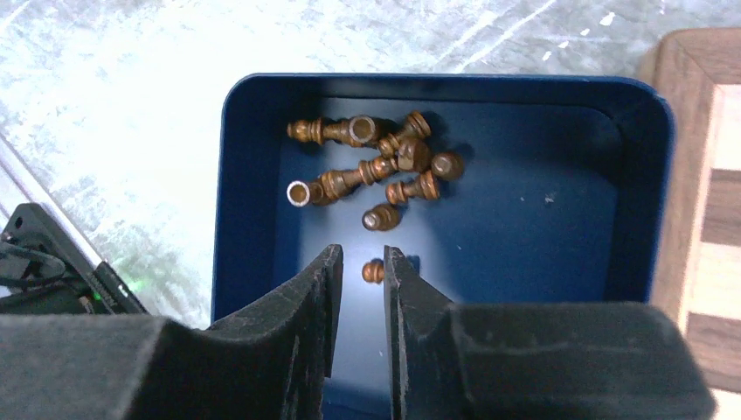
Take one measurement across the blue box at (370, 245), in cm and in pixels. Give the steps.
Physical span ≈ 18.4 cm
Edges: (215, 244), (656, 249)
Span in pixels = √((656 - 215)² + (249 - 244)²) = 441 px
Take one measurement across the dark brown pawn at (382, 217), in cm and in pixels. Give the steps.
Physical span ≈ 2.1 cm
Edges: (364, 227), (398, 210)
Span in pixels = √((398 - 364)² + (227 - 210)²) = 38 px
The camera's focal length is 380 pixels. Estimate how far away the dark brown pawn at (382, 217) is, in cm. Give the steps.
Depth = focal length · physical span / span in pixels = 380 · 2.1 / 38 = 21.0 cm
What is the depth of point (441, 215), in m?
0.21
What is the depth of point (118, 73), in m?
0.27
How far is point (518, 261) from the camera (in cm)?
19.5
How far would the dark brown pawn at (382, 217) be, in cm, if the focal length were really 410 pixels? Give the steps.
Depth = focal length · physical span / span in pixels = 410 · 2.1 / 38 = 22.7 cm
